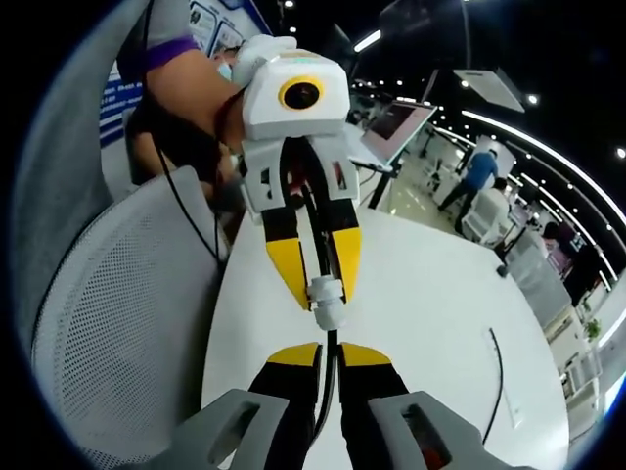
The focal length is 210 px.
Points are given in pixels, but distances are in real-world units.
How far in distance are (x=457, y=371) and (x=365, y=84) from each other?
6043 millimetres

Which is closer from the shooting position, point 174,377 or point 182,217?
point 174,377

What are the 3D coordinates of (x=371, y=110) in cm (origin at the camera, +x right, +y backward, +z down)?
(125.5, -443.5, -345.0)

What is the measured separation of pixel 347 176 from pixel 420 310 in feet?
1.091

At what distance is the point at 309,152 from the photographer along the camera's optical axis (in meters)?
0.156

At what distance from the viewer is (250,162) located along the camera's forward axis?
137mm

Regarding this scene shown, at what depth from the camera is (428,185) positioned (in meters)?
4.044

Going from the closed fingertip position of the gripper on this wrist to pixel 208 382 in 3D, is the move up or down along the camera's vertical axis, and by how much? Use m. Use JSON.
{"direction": "down", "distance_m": 0.098}

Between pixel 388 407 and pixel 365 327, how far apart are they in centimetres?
27.7

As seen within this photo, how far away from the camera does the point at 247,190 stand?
14.0cm

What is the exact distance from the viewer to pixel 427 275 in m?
0.473

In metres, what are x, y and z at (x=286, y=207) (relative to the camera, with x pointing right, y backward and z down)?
(-0.026, -0.146, -0.027)

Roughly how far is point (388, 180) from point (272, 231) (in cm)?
67.6

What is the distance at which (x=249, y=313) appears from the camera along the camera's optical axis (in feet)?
0.870

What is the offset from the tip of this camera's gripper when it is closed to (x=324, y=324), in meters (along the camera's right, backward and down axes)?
(-0.003, -0.002, -0.010)

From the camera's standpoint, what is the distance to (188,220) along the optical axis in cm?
23.6

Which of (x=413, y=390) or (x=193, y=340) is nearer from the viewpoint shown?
(x=193, y=340)

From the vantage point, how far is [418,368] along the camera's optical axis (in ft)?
0.880

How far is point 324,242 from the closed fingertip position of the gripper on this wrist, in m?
0.073

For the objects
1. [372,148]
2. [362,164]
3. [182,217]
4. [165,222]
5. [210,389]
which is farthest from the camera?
[372,148]

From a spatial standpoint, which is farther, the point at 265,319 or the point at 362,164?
the point at 362,164

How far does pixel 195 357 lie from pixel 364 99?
5840 mm

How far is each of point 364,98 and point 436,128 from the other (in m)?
2.209

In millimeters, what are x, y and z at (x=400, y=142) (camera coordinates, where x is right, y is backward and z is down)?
(223, -513, -291)

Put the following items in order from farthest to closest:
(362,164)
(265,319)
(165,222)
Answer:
(362,164)
(265,319)
(165,222)

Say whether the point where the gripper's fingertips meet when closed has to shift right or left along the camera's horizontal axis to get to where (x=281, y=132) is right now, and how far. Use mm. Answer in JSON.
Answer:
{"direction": "left", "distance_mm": 33}

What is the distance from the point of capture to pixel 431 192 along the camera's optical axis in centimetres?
396.1
